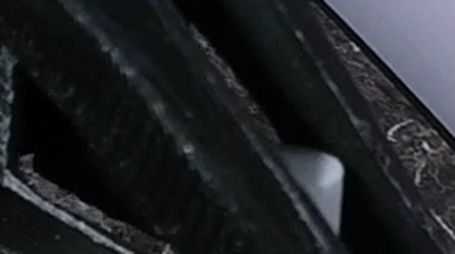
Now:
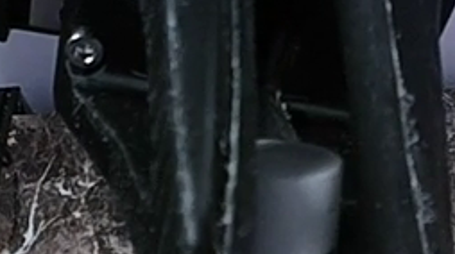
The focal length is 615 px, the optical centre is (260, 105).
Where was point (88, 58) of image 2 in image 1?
moved
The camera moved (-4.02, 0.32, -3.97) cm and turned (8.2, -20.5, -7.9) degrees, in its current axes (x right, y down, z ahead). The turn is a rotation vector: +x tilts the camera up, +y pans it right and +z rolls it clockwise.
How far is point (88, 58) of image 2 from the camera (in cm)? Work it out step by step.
Match in image 1: it moved, so can't triangulate
Estimated depth ≈ 10.6 cm
